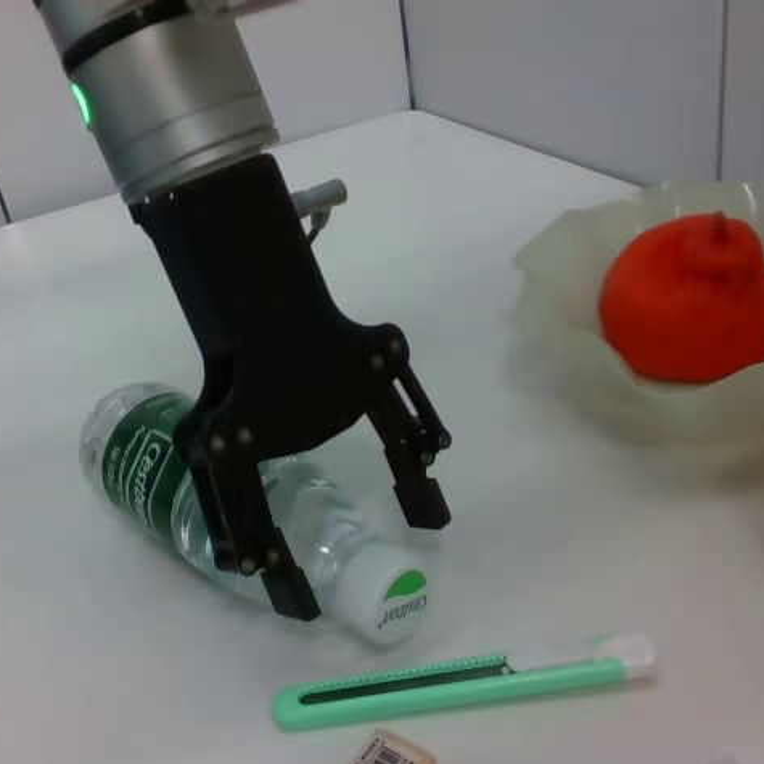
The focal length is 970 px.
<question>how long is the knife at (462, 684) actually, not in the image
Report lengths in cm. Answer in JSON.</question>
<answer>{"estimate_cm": 13}</answer>
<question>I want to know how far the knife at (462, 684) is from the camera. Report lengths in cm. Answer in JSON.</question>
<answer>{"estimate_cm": 33}</answer>
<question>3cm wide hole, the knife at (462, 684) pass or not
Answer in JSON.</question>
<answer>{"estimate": true}</answer>
